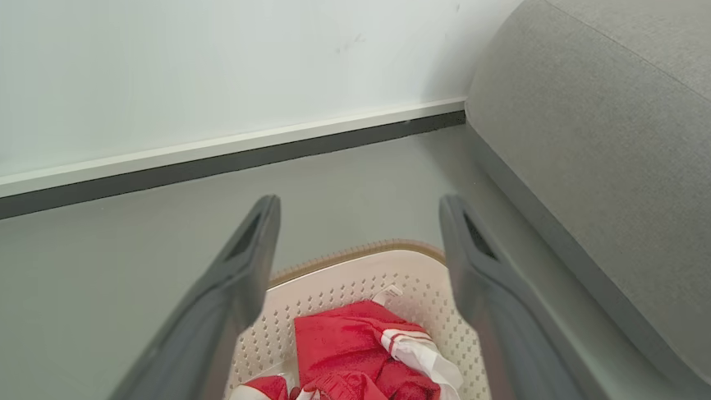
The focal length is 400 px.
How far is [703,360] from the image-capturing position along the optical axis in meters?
0.414

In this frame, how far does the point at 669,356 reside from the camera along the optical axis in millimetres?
456

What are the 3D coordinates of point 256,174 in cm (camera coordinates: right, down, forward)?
(-16.6, -4.3, 67.1)

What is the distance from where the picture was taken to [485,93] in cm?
60.1

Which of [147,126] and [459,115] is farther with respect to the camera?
[459,115]

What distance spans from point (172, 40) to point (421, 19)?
0.370 m

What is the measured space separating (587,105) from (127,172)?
62.0 centimetres

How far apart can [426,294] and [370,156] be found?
33.7 cm

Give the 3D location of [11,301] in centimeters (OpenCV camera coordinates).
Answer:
(-41.5, 12.4, 47.8)

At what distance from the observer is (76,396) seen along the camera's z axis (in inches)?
16.66

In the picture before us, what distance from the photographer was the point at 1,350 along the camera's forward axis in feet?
1.447

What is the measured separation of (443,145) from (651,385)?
1.544 feet

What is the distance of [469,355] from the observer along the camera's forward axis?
428 mm

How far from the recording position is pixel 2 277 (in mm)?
495

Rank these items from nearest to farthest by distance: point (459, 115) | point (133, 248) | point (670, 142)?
point (670, 142) < point (133, 248) < point (459, 115)

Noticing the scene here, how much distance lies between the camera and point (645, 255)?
438 mm

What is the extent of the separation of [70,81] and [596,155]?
622 millimetres

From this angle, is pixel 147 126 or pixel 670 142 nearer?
pixel 670 142

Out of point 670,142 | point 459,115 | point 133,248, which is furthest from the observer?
point 459,115

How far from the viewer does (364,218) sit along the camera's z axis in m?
0.635

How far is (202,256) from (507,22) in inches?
21.26

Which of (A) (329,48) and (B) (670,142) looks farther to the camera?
(A) (329,48)

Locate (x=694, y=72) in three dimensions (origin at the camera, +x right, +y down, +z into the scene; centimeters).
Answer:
(34.8, -13.0, 39.8)
